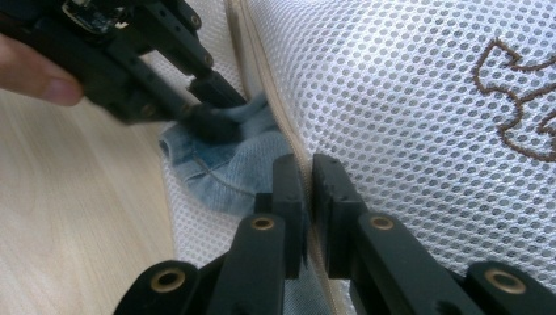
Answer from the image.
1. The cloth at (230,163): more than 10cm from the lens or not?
yes
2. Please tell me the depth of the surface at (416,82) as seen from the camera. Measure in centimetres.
The surface at (416,82) sits about 10.2cm away.
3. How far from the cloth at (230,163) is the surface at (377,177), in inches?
3.7in or so.
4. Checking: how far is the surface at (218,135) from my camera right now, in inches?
Roughly 6.9in.
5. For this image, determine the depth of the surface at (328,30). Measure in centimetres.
Looks like 11.5cm.
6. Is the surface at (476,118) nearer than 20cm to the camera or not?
yes
